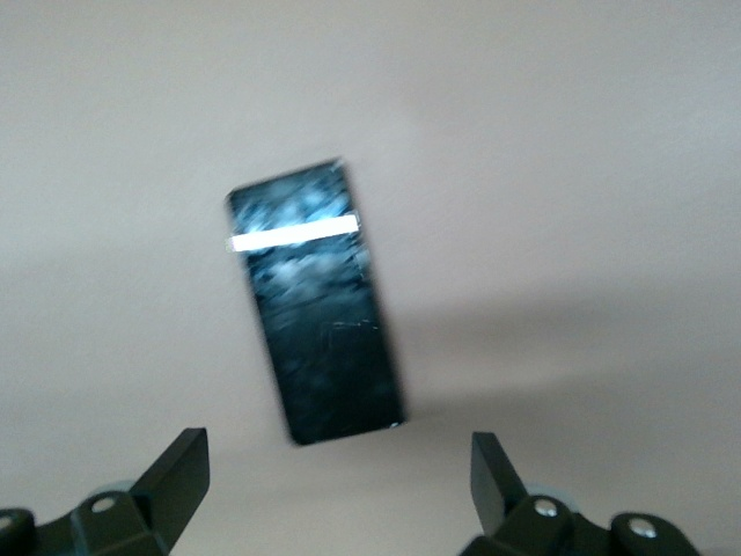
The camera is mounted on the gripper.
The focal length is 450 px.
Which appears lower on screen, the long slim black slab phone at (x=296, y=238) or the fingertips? the fingertips
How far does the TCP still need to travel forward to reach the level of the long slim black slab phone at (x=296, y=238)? 0.11 m
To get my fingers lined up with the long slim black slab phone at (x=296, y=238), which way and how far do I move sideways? 0.03 m to the left
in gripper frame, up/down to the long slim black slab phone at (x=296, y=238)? 0.07 m up
